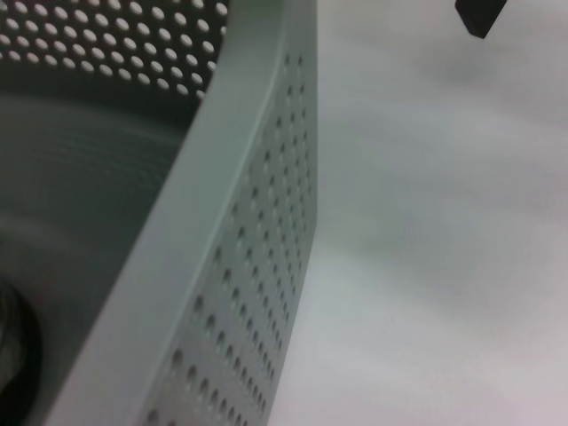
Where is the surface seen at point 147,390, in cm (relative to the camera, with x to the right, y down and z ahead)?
(-1.5, 2.0, 6.4)

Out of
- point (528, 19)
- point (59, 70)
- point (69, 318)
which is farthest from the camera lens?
point (528, 19)

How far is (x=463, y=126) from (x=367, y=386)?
0.138m

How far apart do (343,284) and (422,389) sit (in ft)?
0.171

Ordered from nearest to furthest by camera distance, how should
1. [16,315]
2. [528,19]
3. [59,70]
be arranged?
1. [16,315]
2. [59,70]
3. [528,19]

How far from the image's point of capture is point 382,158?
26.7cm

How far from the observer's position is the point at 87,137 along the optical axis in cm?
28.1

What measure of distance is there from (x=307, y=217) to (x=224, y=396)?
8.9cm

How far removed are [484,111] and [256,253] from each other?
0.191m

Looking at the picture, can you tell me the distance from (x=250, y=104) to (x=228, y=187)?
1.5 cm

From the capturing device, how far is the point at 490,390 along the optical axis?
0.687 feet

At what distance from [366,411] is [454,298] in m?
0.060

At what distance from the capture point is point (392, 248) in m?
0.242

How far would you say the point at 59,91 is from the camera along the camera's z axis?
28.1cm

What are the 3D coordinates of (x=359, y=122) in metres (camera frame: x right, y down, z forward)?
(0.042, -0.049, 0.279)

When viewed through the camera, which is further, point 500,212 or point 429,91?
point 429,91

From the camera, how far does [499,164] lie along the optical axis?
0.259m

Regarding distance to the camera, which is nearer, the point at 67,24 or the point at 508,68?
the point at 67,24

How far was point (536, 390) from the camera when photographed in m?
0.208

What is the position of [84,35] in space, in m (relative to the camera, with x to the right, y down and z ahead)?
(-0.085, -0.080, 0.240)

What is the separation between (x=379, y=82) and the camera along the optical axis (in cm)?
29.1

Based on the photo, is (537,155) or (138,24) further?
(537,155)

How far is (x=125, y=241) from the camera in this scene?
0.249 metres
